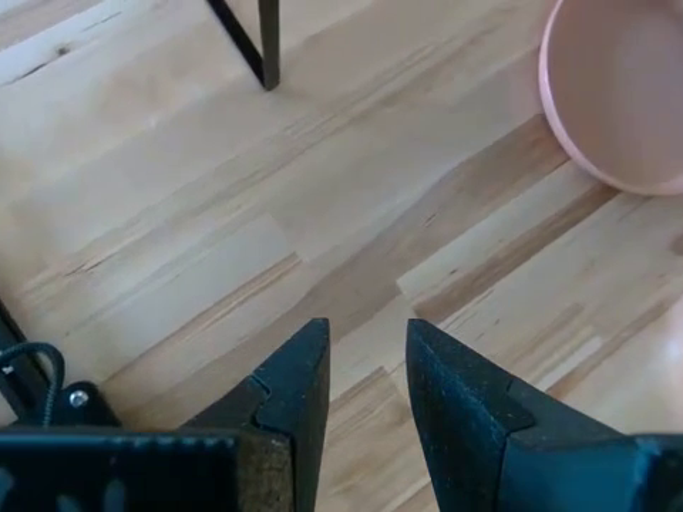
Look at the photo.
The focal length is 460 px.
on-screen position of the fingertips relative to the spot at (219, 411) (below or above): Above.
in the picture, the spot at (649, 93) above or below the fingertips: Above.
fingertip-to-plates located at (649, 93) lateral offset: Right by 24.7 centimeters.
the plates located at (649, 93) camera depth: 37.0 centimeters.
